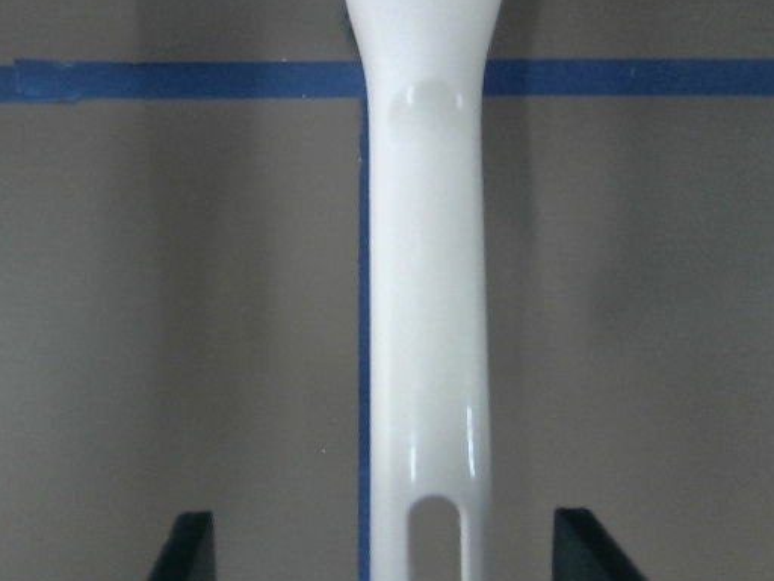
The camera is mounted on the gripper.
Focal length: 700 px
> Please state the horizontal and vertical adjustment that aligns the gripper's axis with the brush handle seen at x=431, y=300. In inches, please.
right: 0 inches and up: 2 inches
